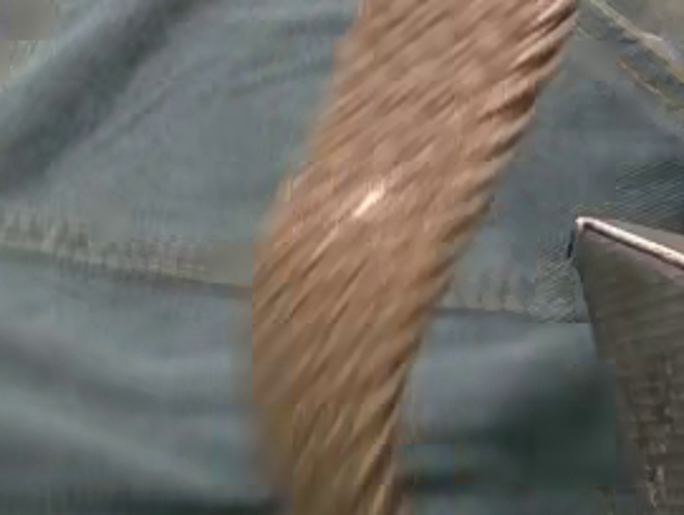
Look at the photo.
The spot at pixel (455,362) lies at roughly 8 in from the camera.
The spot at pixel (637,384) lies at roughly 4 in from the camera.
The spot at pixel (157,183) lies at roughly 10 in from the camera.
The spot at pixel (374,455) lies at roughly 4 in from the camera.
